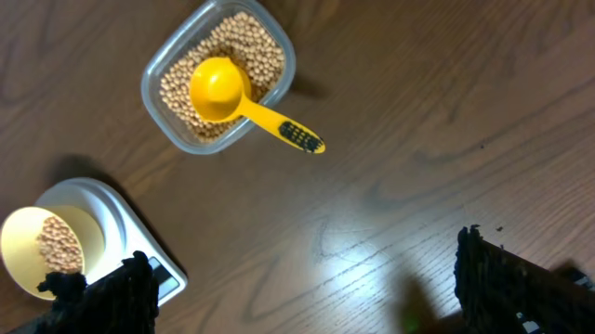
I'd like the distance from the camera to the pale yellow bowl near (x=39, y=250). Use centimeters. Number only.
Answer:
40.3
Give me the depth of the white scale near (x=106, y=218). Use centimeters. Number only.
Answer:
39.3
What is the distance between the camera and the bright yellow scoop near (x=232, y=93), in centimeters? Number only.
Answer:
31.9
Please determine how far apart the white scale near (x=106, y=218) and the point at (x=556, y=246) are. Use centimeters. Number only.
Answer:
54.0
